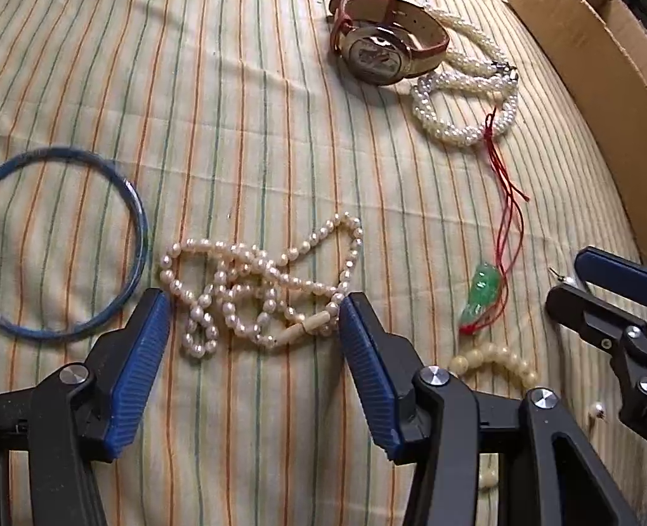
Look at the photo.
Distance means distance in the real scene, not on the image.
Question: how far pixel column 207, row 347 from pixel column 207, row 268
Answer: ~2.6 cm

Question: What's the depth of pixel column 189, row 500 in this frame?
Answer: ~10.1 cm

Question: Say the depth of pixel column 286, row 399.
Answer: ~12.0 cm

